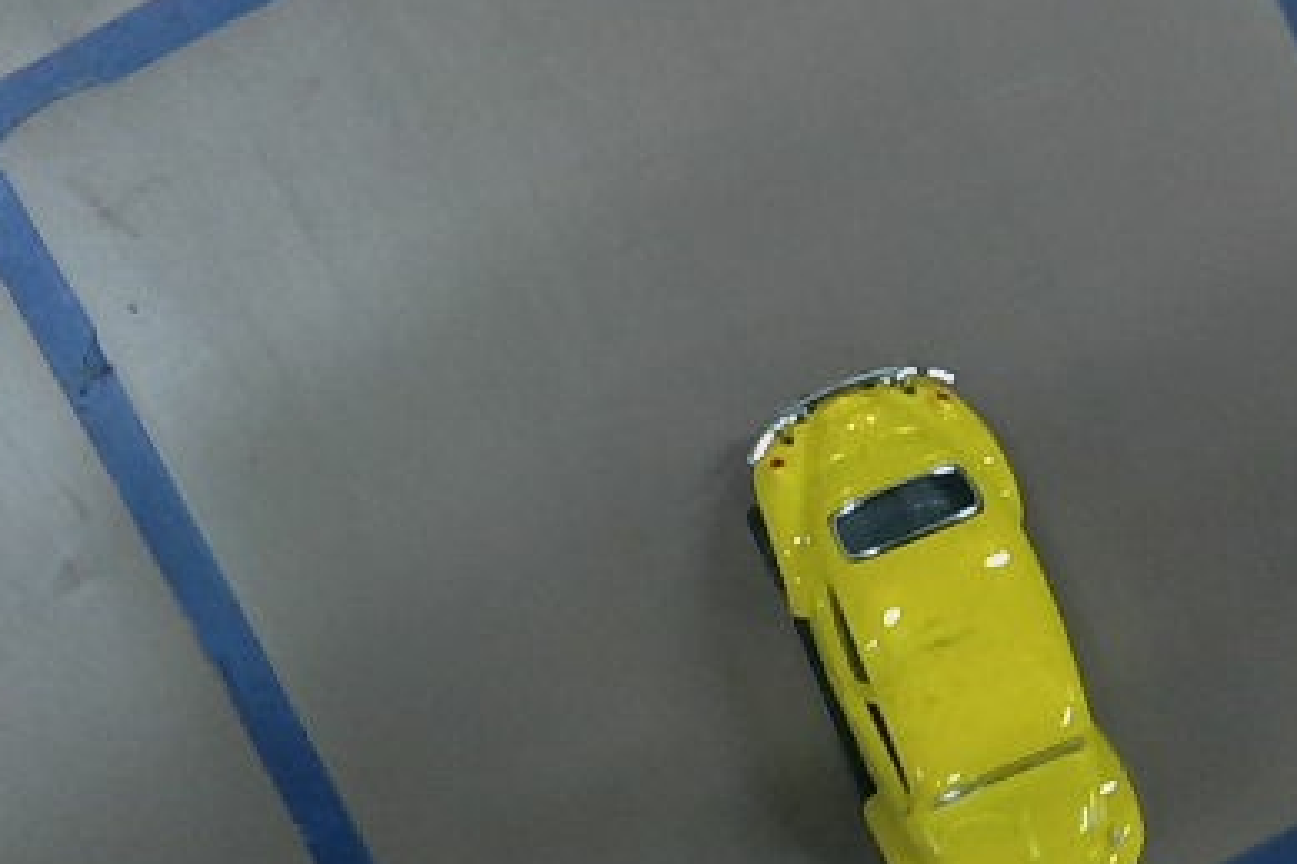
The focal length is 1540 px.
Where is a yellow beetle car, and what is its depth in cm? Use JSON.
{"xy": [888, 522], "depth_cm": 26.5}
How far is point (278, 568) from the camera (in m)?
0.288
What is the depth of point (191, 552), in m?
0.287
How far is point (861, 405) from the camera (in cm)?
27.6
